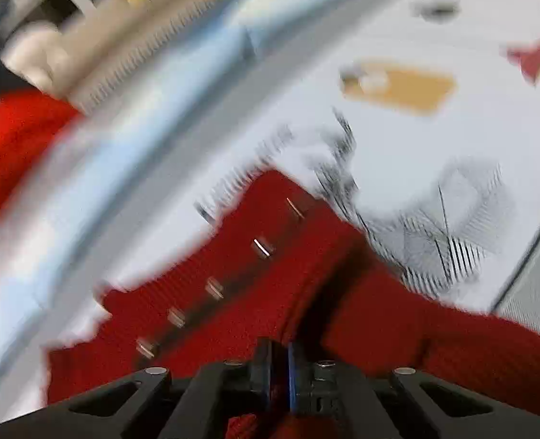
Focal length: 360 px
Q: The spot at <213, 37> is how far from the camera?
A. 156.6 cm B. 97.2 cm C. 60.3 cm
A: C. 60.3 cm
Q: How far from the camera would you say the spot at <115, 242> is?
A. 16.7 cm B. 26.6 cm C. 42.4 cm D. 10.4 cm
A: C. 42.4 cm
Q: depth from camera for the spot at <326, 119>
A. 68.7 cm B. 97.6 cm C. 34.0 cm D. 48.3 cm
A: C. 34.0 cm
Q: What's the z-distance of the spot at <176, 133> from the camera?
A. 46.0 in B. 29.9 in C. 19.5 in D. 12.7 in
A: C. 19.5 in
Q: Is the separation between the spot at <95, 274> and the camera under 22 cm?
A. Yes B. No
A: B. No
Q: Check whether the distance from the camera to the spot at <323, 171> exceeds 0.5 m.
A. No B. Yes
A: A. No
